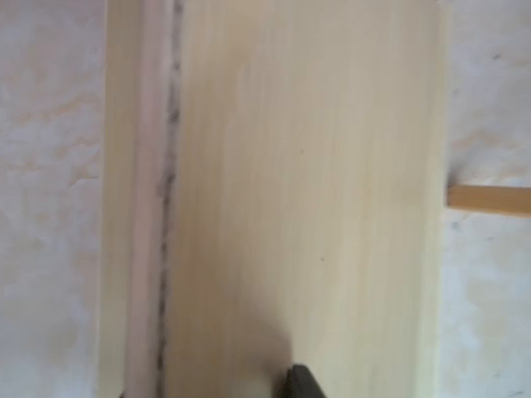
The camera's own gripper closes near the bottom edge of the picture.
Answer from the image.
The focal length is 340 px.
> Which direction, left or right, aligns the end effector with the wooden bar at x=490, y=199?
right
